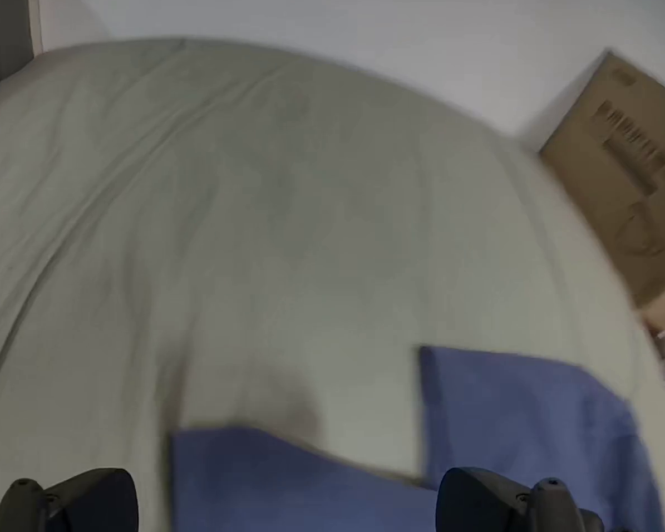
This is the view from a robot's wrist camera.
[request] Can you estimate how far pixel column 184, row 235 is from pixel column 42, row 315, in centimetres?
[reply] Around 11.2 centimetres
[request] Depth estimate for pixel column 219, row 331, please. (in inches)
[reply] Around 6.7 inches
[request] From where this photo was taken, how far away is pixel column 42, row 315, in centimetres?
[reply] Around 13.5 centimetres
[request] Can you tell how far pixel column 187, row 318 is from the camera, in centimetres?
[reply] Around 16.9 centimetres
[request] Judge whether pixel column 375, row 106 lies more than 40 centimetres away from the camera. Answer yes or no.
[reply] Yes
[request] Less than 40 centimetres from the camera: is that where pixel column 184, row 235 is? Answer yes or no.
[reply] Yes
